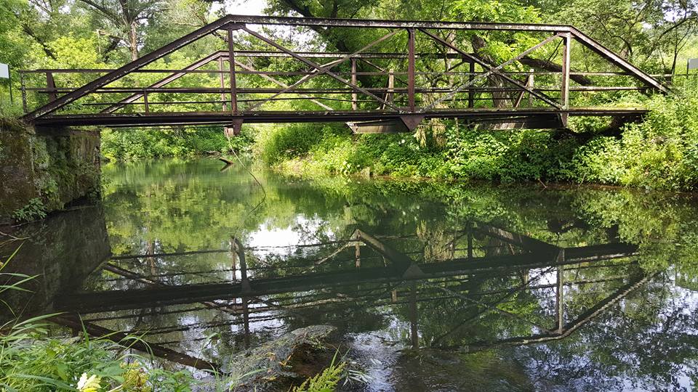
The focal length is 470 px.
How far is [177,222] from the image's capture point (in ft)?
38.7

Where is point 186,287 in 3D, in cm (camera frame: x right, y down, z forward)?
(-239, 134, 695)

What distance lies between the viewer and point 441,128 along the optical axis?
18.9 metres

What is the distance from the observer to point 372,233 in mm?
10125

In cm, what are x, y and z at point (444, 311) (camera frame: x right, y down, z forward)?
(114, 138, 566)

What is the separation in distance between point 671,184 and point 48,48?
105 ft

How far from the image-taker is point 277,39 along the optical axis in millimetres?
24312

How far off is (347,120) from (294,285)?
246 inches

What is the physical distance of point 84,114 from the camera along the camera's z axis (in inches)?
424

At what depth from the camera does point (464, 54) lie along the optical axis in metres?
11.8

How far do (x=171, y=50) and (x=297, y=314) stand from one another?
7.25 m

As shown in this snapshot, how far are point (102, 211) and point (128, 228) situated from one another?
10.2 ft

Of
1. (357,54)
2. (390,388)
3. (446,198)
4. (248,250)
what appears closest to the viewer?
(390,388)

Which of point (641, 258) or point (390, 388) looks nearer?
point (390, 388)

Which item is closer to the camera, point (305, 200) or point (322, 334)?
point (322, 334)

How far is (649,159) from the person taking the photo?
13.3 meters

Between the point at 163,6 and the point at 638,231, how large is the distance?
37.3 m

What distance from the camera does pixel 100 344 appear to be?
4.44 meters

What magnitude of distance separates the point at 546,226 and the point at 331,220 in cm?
489

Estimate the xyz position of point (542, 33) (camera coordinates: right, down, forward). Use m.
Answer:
(7.46, -6.28, 18.28)

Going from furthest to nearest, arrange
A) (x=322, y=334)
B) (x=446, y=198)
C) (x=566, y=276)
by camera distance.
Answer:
(x=446, y=198) → (x=566, y=276) → (x=322, y=334)

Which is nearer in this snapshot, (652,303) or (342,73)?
(652,303)

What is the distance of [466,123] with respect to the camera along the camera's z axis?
1908 cm
